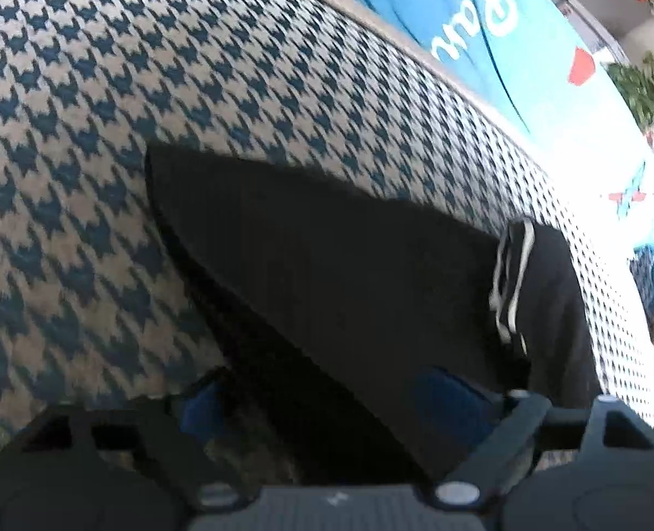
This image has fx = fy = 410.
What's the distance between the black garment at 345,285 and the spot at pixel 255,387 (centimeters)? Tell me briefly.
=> 7.0 cm
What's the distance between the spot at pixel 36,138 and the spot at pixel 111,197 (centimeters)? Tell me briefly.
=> 5.1 cm
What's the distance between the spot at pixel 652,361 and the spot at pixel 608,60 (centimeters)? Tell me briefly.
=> 156.6 cm
